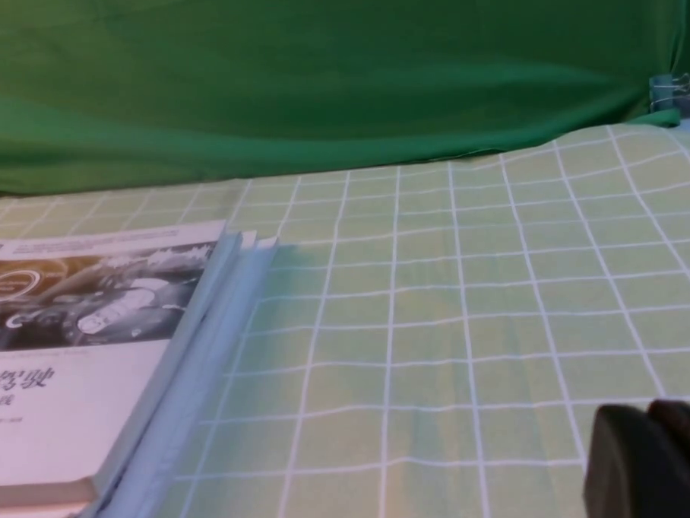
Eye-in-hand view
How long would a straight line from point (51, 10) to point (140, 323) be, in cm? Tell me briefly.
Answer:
The distance separating point (51, 10) and point (140, 323) is roughly 37.5 cm.
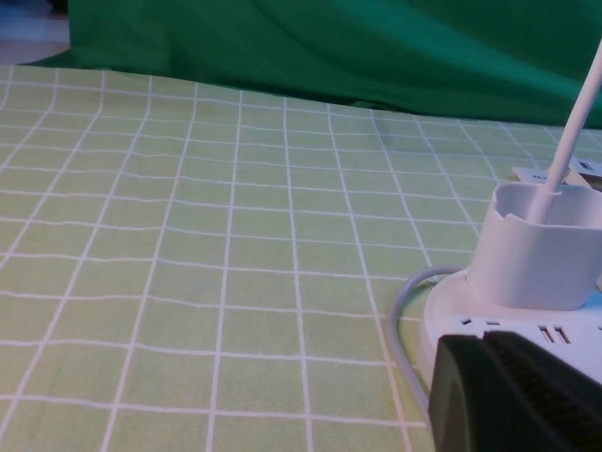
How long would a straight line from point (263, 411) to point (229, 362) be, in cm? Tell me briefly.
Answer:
The distance separating point (263, 411) and point (229, 362) is roughly 3.7 cm.
